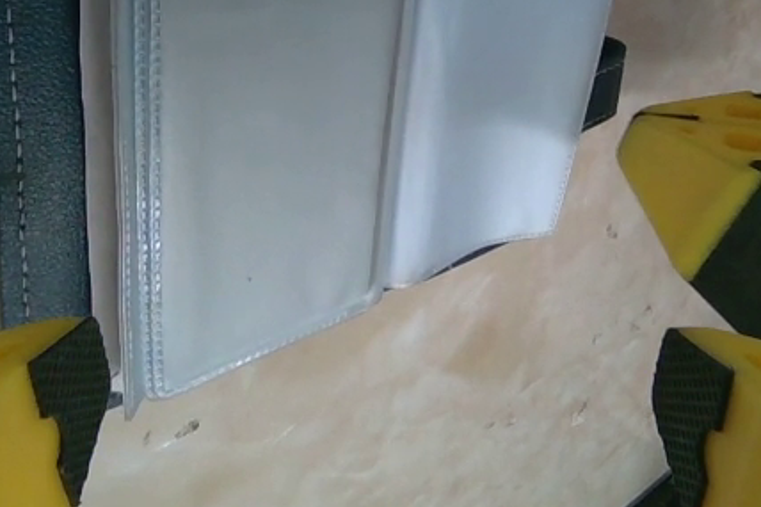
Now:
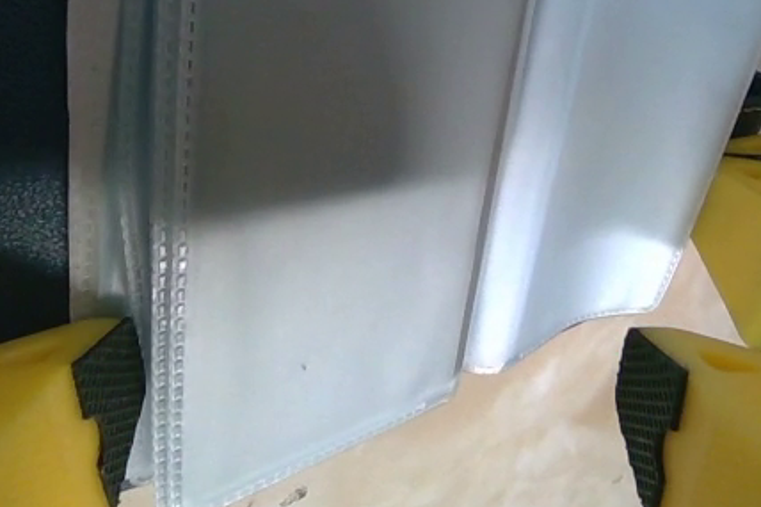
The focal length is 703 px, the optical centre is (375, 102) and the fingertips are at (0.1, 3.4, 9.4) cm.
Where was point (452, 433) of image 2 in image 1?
[332, 371]
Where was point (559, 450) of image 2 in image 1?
[432, 395]
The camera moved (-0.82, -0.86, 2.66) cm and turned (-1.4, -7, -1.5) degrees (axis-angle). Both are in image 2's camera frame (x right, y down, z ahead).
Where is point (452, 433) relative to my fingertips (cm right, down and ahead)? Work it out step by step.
Match in image 1: (332, 371)
Lens distortion: small
Corrected for the turn = (332, 371) rotated by (1.4, 7, 1.5) degrees = (411, 351)
Disparity in y = 351 - 433 = -82 px
Pixels from centre = 351 - 102 = 249 px
Depth = (focal length × move down - pixels from centre × move ahead) / disparity = (703 × (-0.86) - 249 × 2.66) / (-82) = (-604.58 - 662.34) / (-82) = -1266.92 / (-82) = 15.5 cm
Right of the camera = (x - centre x) × depth / focal length = (452 - 375) × 15.5 / 703 = 1.7 cm
Down from the camera = (y - centre y) × depth / focal length = (433 - 102) × 15.5 / 703 = 7.3 cm
Offset = (right, down, depth) - fingertips = (1.7, 7.3, 15.5) - (0.1, 3.4, 9.4) = (1.6, 3.9, 6.1) cm
If I closed now, would that point be between the fingertips? no
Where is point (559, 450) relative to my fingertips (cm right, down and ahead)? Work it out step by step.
Match in image 1: (432, 395)
Lens distortion: small
Corrected for the turn = (432, 395) rotated by (1.4, 7, 1.5) degrees = (511, 382)
Disparity in y = 382 - 450 = -68 px
Pixels from centre = 382 - 102 = 280 px
Depth = (focal length × move down - pixels from centre × move ahead) / disparity = (703 × (-0.86) - 280 × 2.66) / (-68) = (-604.58 - 744.8) / (-68) = -1349.38 / (-68) = 19.8 cm
Right of the camera ≈ 5.3 cm
Down from the camera ≈ 9.9 cm
Offset = (right, down, depth) - fingertips = (5.3, 9.9, 19.8) - (0.1, 3.4, 9.4) = (5.2, 6.5, 10.4) cm
If I closed now, would that point be between the fingertips? no
